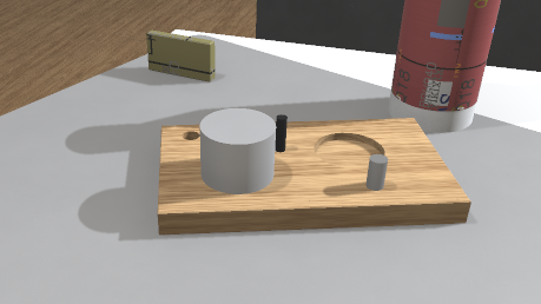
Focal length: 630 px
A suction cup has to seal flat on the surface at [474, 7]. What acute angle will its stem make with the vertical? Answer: 90 degrees
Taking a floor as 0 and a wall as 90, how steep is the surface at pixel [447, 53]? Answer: 90 degrees
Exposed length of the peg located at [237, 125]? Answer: 2.9 centimeters
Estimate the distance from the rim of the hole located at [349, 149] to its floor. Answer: 0.5 centimeters
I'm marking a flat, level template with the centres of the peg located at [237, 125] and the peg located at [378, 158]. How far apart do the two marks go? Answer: 7.1 centimeters
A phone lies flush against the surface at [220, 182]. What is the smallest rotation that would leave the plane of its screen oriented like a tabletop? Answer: 90 degrees
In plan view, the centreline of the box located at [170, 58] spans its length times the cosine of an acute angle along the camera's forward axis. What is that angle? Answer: 69 degrees
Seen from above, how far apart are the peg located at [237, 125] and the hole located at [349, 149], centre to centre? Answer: 6.8 centimeters
